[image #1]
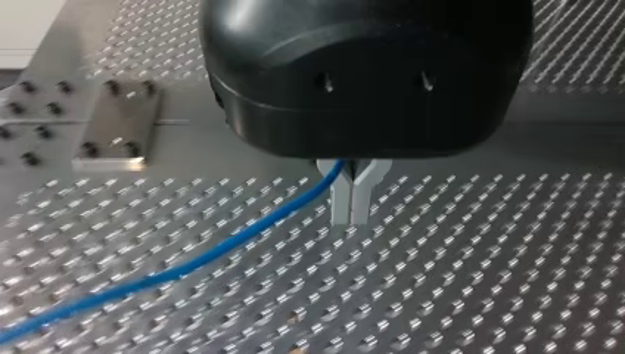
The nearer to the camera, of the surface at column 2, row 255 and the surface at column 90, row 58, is the surface at column 2, row 255.
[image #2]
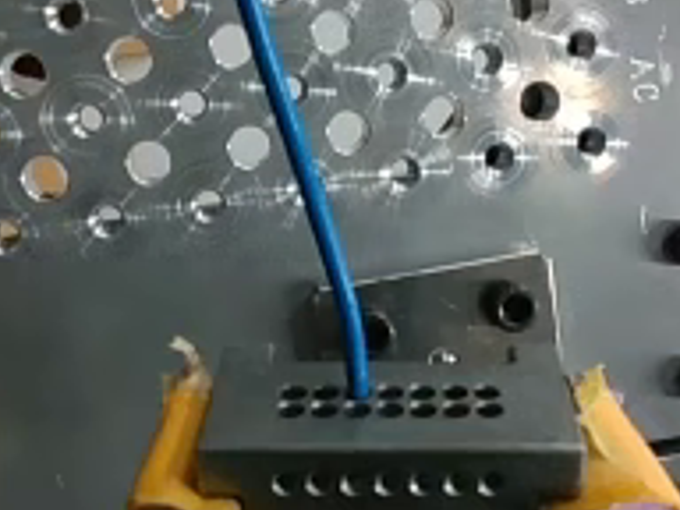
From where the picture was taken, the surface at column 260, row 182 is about 8.4 in away.
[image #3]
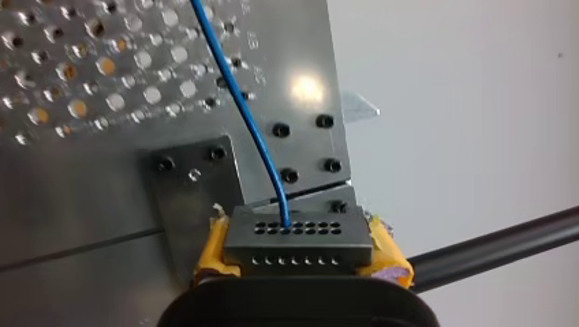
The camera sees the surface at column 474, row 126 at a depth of 13.2 in.
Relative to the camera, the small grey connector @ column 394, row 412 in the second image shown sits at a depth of 5.0 in.
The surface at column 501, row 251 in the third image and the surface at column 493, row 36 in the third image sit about 7.1 in from each other.
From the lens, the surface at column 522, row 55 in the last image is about 13.0 in away.
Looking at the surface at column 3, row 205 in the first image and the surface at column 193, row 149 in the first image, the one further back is the surface at column 193, row 149 in the first image.
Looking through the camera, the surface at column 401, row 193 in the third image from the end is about 13.5 in away.
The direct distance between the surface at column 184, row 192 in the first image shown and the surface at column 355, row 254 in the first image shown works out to 5.2 in.
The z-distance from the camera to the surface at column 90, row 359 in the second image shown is 8.5 in.
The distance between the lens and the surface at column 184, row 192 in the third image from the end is 12.8 in.
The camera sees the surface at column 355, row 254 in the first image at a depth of 11.9 in.
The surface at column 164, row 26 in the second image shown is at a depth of 8.1 in.
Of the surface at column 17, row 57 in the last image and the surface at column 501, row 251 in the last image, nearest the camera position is the surface at column 17, row 57 in the last image.
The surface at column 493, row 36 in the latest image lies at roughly 12.6 in from the camera.
